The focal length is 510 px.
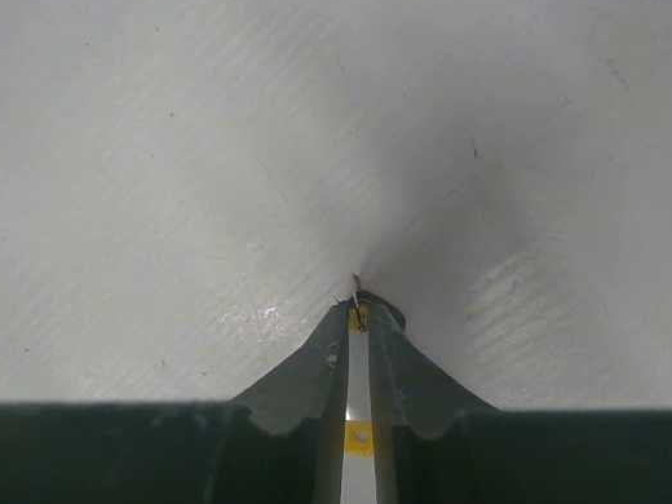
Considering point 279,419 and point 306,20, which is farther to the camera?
point 306,20

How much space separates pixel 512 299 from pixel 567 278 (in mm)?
17

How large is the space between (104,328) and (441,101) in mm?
131

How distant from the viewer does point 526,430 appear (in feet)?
0.104

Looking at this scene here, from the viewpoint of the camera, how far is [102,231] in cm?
16.7

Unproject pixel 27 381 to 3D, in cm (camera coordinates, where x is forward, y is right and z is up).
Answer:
(18.0, -10.8, -4.6)

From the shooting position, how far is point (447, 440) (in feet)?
0.130

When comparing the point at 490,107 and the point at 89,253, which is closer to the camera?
the point at 490,107

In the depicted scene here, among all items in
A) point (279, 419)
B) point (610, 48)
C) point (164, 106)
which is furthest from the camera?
point (164, 106)

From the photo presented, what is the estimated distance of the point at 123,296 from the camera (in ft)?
0.555

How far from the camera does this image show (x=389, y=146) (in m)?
0.148

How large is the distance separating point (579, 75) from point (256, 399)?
122 millimetres

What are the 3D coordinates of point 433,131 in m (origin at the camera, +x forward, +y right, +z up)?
(0.145, 0.028, 0.035)

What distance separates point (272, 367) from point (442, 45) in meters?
0.111

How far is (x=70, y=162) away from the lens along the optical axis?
0.543 feet

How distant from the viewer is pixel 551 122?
0.458 ft

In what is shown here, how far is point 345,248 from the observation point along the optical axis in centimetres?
15.4

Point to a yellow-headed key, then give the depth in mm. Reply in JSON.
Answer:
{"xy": [358, 317], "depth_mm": 153}
